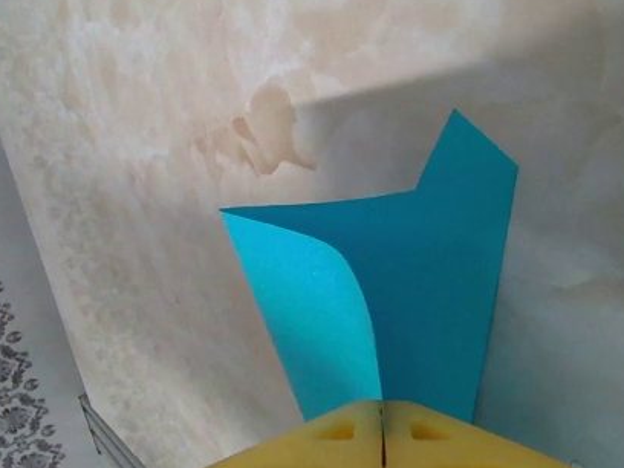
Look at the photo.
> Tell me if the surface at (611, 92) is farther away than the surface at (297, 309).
No.
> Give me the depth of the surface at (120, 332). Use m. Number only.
0.454
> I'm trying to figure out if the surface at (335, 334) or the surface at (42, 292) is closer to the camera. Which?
surface at (335, 334)
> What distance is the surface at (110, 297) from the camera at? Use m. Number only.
0.444
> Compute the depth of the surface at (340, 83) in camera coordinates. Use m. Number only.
0.153
